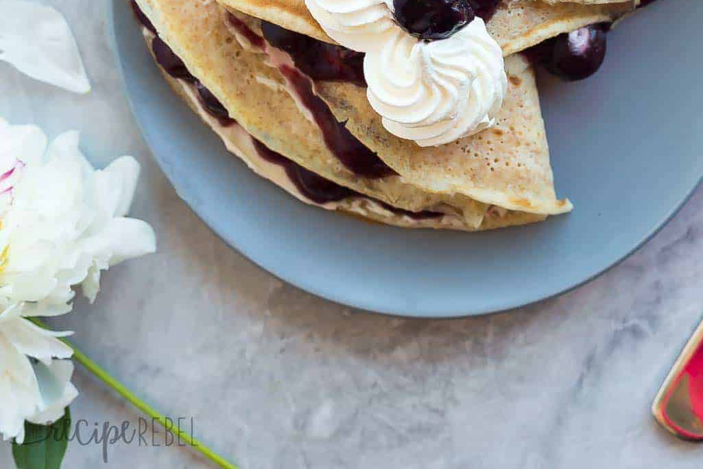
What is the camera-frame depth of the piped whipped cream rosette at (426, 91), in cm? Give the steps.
Edges: (365, 82), (506, 82)
Physical span parallel to the image plane ≈ 4.3 cm
Apparent span = 506 - 365 = 141 px
Focal length ≈ 2980 px
Distance from the camera = focal length × physical span / apparent span = 2980 × 4.3 / 141 = 90.9 cm
